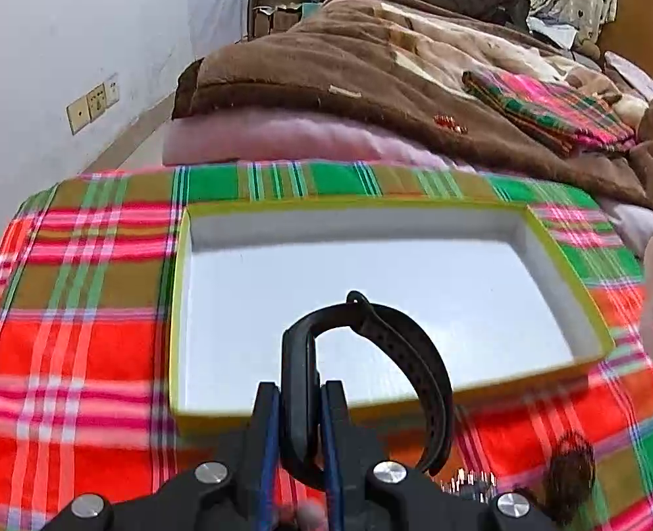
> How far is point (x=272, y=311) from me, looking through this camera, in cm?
That's 25.0 centimetres.
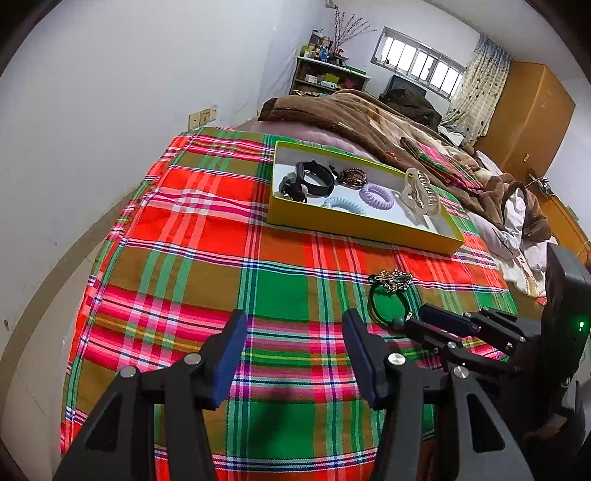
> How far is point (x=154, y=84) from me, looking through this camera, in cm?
That's 63.6 centimetres.
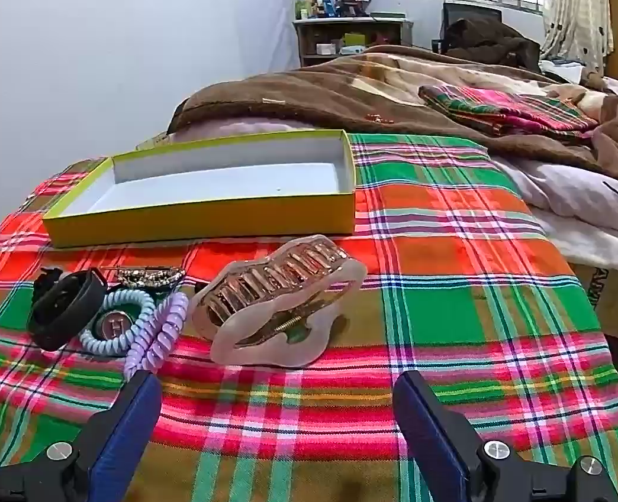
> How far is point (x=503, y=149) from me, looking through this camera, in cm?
That's 51.0 centimetres.
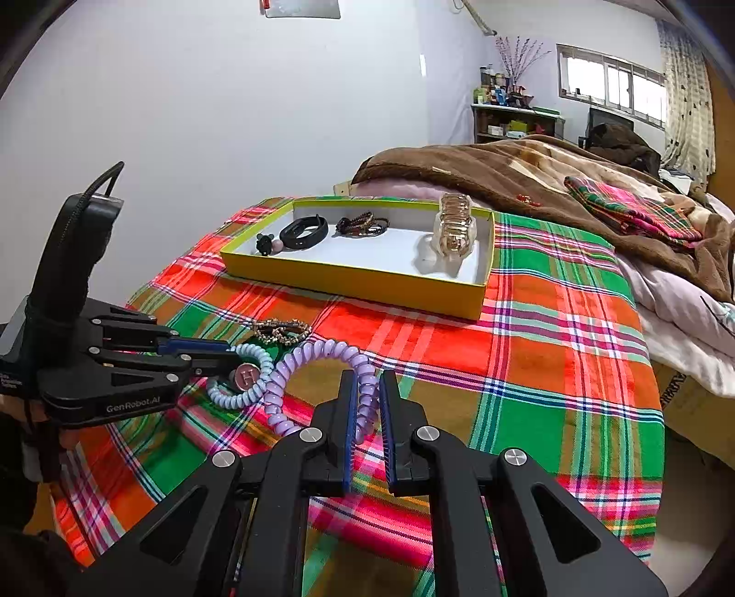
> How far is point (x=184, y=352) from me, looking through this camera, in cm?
That's 15.5 centimetres.
